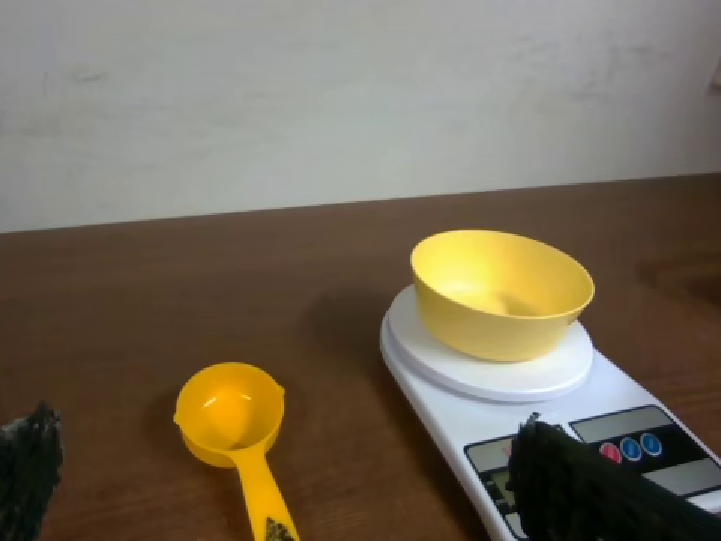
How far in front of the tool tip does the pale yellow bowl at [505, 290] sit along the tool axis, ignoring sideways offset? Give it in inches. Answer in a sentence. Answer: Along where the gripper points, the separation between its tips and the pale yellow bowl at [505, 290] is 10.6 inches.
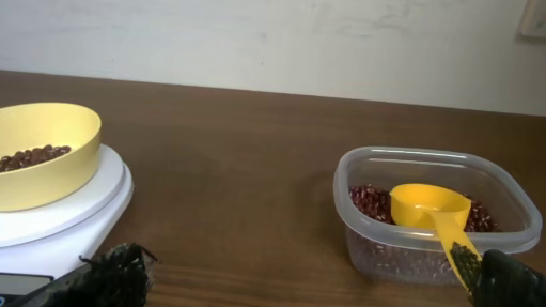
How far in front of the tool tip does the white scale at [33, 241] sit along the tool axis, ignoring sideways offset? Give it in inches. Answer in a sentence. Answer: Along where the gripper points, the separation between its tips and the white scale at [33, 241] is 5.4 inches.
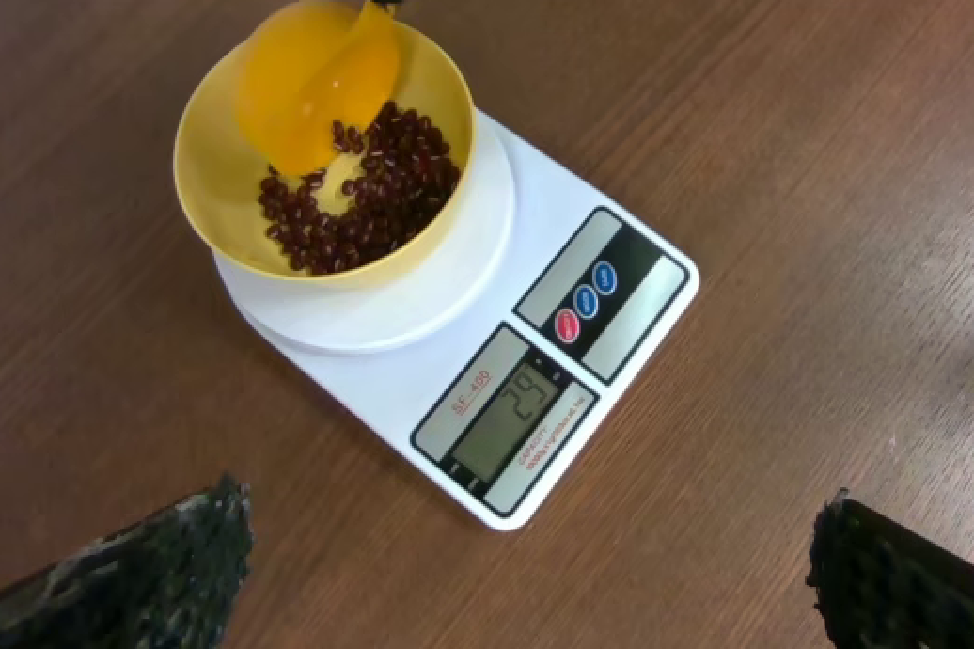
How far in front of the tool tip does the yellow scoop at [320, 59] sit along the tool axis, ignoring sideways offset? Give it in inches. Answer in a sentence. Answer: Along where the gripper points, the separation between its tips and the yellow scoop at [320, 59] is 6.3 inches.
